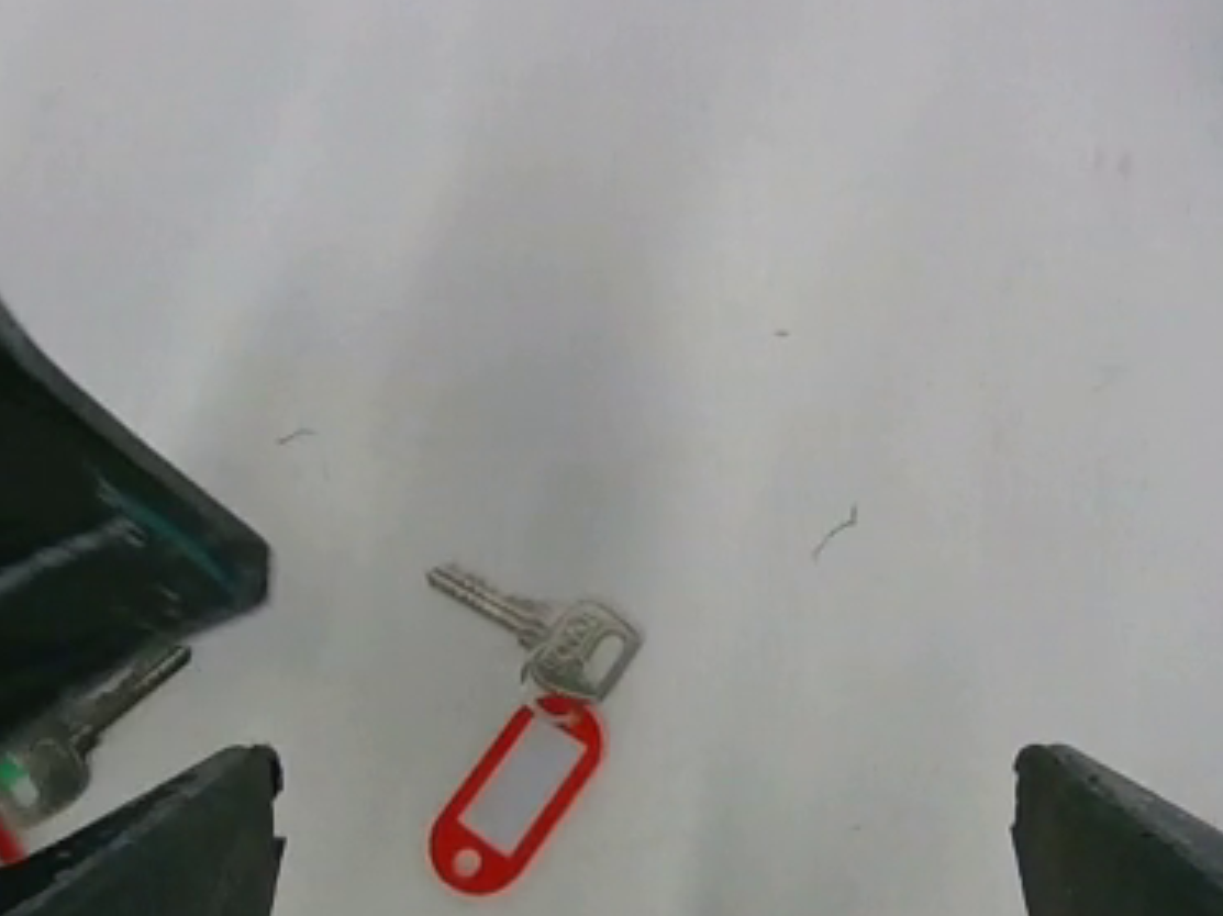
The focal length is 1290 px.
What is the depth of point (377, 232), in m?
0.346
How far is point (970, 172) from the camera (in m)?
0.350
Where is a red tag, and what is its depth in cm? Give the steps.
Pixel: (542, 759)
Edge pixels: (450, 885), (580, 707)
Span in the image = √((580 − 450)² + (885 − 707)²) = 220 px
True span ≈ 4.8 cm
Depth = focal length × true span ÷ span in the image = 1290 × 4.8 ÷ 220 = 28.1 cm
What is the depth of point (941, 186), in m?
0.348
